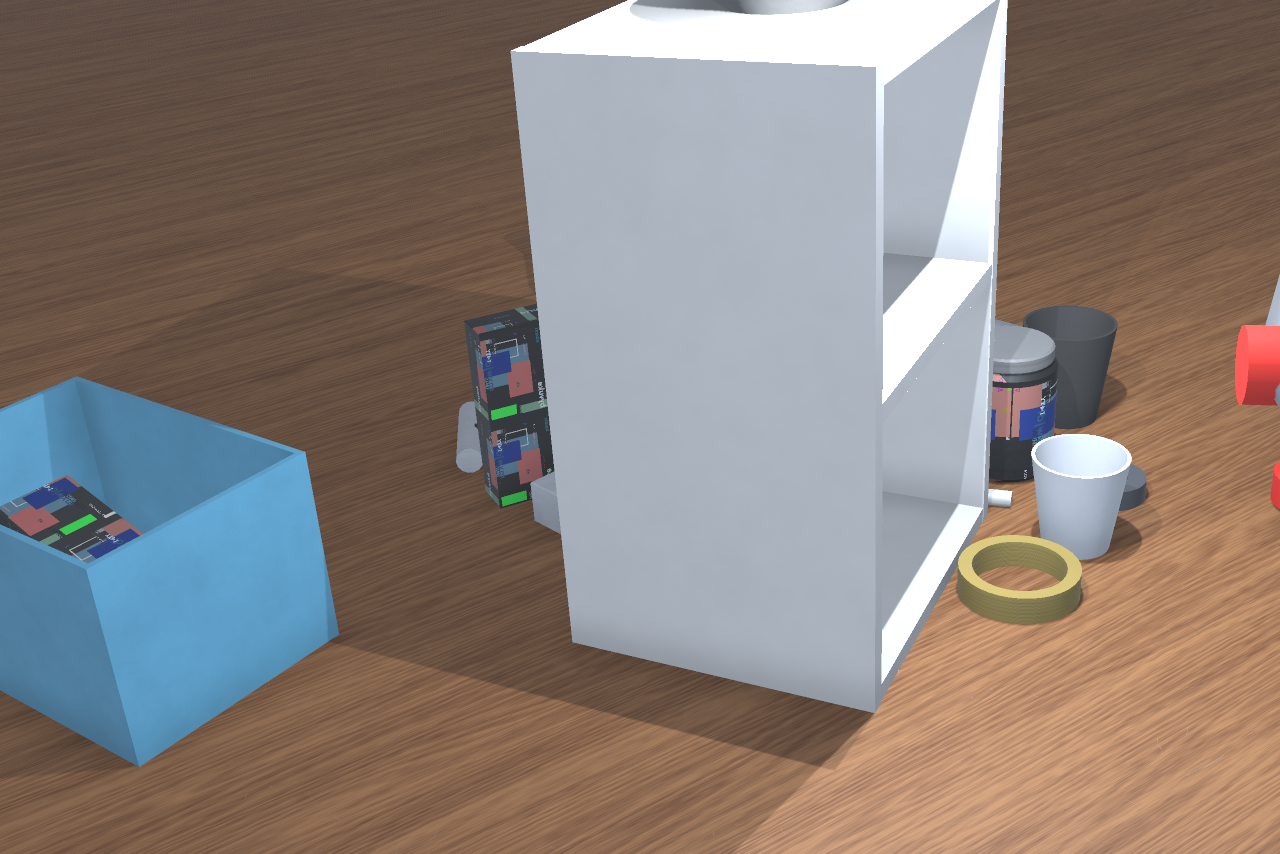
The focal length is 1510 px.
Between pixel (38, 103) and the cup at (1078, 499), the lens is nearest to the cup at (1078, 499).
In this image, pixel (441, 689) is behind pixel (599, 105) by roughly 0.18 metres.
Pixel (942, 489) sits deeper in the scene than pixel (180, 586), by 0.24 metres.
